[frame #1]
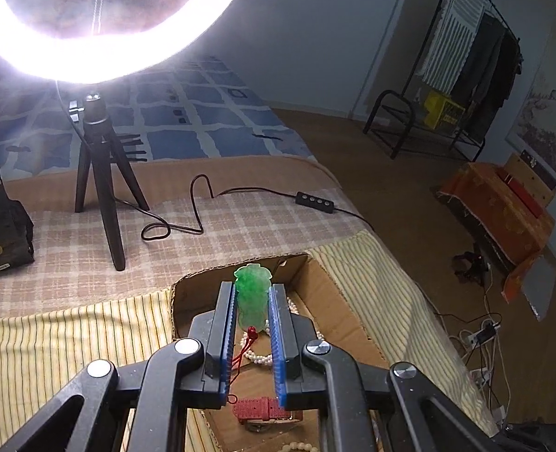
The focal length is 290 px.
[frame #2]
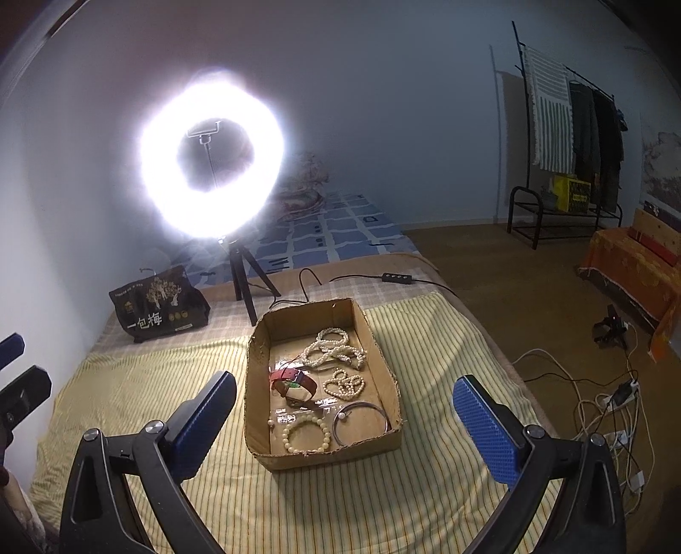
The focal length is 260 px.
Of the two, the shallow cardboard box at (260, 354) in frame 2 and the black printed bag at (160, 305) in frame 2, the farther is the black printed bag.
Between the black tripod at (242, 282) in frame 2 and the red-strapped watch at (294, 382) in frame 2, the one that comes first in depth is the red-strapped watch.
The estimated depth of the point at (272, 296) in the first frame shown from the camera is 112 millimeters.
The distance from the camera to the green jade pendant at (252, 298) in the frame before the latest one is 118 millimeters.
